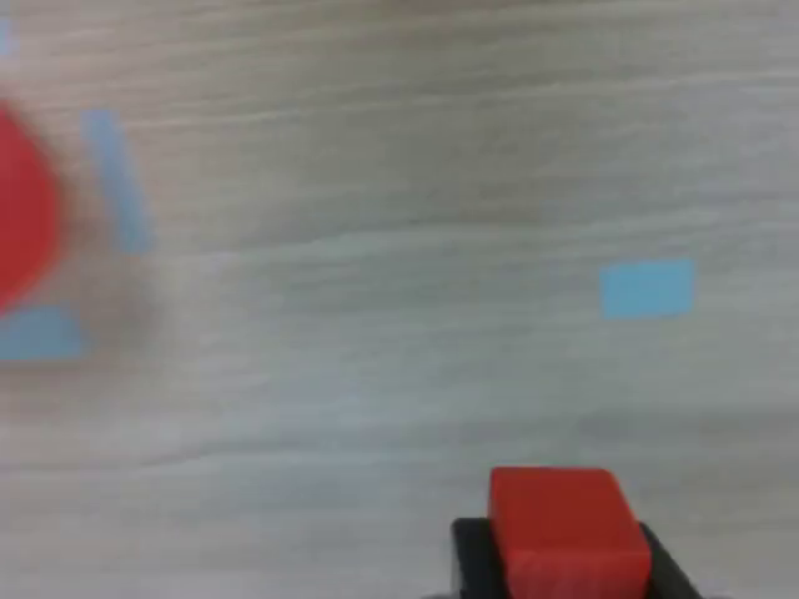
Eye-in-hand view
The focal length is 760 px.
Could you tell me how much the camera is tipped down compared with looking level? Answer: About 63 degrees.
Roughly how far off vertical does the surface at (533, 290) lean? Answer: About 90 degrees.
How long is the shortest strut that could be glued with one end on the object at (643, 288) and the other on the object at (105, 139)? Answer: About 14.1 cm.
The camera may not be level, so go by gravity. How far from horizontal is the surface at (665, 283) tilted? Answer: About 0 degrees.
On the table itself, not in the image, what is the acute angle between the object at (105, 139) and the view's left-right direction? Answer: About 85 degrees.
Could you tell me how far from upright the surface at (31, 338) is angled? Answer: About 89 degrees.
